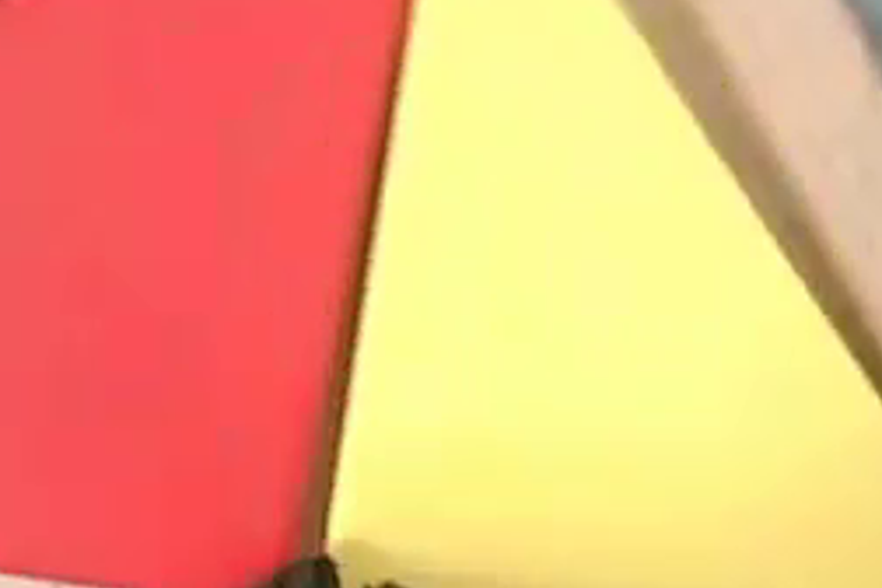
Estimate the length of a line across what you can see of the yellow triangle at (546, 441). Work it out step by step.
Physical span ~ 4.3 cm
Edges: (348, 575), (795, 275)
Span in the image = sqrt((795 - 348)**2 + (575 - 275)**2) = 538 px
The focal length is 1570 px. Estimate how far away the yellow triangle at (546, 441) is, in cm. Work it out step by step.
Distance = focal length * physical span / span in the image = 1570 * 4.3 / 538 = 12.5 cm
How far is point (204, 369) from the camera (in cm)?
12.1
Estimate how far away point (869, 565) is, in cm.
13.1
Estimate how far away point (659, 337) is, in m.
0.125
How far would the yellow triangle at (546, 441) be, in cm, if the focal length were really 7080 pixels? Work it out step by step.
Distance = focal length * physical span / span in the image = 7080 * 4.3 / 538 = 56.6 cm
